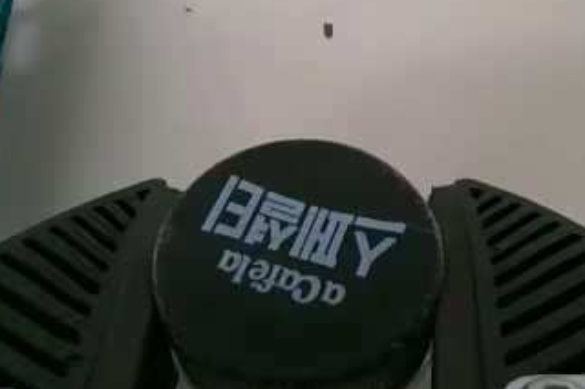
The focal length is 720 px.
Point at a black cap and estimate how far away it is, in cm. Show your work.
Location: (298, 258)
Endpoints: (156, 287), (439, 287)
Size in pixels = 439 - 156 = 283 px
Physical size ≈ 3.7 cm
Distance = focal length × physical size / size in pixels = 720 × 3.7 / 283 = 9.4 cm
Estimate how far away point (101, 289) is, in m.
0.10
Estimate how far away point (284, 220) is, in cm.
10.0
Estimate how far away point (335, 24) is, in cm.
29.7
